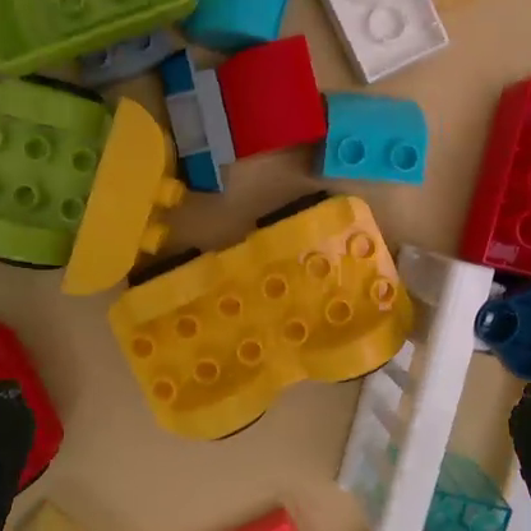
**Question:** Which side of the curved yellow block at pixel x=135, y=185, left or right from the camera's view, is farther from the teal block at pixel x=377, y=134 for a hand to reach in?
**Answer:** left

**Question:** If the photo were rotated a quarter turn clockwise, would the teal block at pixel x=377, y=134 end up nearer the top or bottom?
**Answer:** bottom

